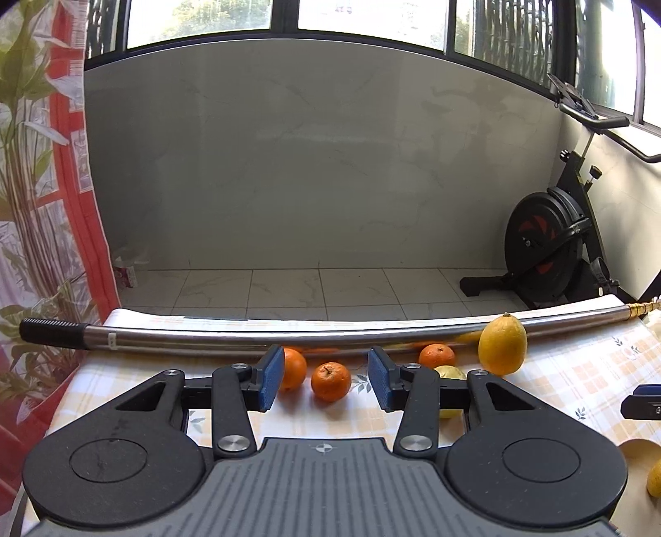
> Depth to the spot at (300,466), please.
54 millimeters
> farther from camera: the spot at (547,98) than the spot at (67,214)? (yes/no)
Yes
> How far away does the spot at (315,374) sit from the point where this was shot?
261 millimeters
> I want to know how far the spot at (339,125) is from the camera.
1086 millimeters
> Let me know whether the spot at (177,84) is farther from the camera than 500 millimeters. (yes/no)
Yes
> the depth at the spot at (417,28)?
993 millimeters
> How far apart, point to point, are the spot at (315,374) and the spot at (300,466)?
212 millimeters
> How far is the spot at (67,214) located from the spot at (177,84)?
747 millimeters
